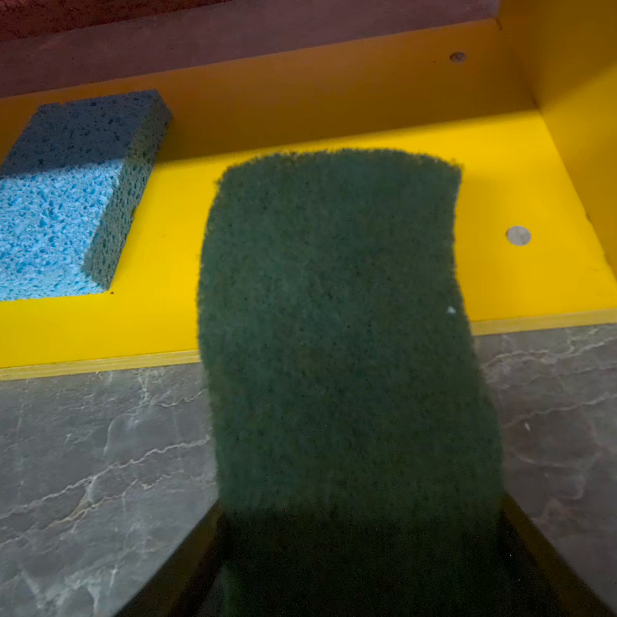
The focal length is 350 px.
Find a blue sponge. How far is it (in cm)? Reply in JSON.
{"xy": [46, 203], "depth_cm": 16.6}
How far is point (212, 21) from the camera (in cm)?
29.5
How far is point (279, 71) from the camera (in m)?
0.223
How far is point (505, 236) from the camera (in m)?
0.147
